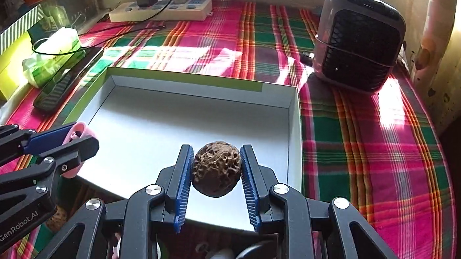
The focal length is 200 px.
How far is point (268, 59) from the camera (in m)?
0.300
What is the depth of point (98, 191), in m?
0.166
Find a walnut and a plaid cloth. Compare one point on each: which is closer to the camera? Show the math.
Walnut: at (216, 169), depth ≈ 9.9 cm
Plaid cloth: at (373, 151), depth ≈ 17.8 cm
Compare the depths: 9.9 < 17.8
Closer: walnut
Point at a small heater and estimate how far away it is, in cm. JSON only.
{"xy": [359, 37], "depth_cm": 18.5}
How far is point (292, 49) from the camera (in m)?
0.320
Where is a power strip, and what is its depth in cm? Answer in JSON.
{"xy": [194, 9], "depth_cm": 39.2}
